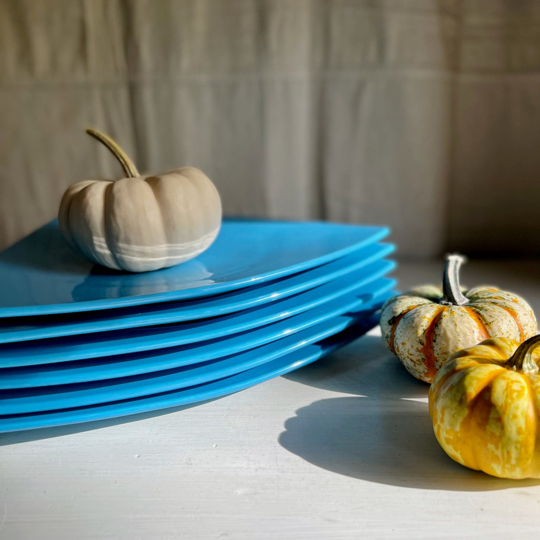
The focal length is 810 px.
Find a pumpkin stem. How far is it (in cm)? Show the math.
Location: (117, 152)
Edge pixels: (89, 128), (138, 176)
Apparent size = √((138 − 89)² + (176 − 128)²) = 69 px
Actual size ≈ 4.1 cm
Distance from the camera = focal length × actual size / apparent size = 810 × 4.1 / 69 = 48.1 cm
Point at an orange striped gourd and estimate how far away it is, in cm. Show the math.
Location: (451, 320)
Edge pixels: (383, 335), (528, 306)
Apparent size = √((528 − 383)² + (335 − 306)²) = 148 px
Actual size ≈ 8.0 cm
Distance from the camera = focal length × actual size / apparent size = 810 × 8.0 / 148 = 43.8 cm
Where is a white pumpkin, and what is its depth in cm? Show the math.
Location: (141, 215)
Edge pixels: (58, 217), (220, 215)
Apparent size = √((220 − 58)² + (217 − 215)²) = 162 px
Actual size ≈ 8.9 cm
Distance from the camera = focal length × actual size / apparent size = 810 × 8.9 / 162 = 44.5 cm
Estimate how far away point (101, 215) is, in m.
0.441
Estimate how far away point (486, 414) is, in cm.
35.5
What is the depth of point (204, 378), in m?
0.401
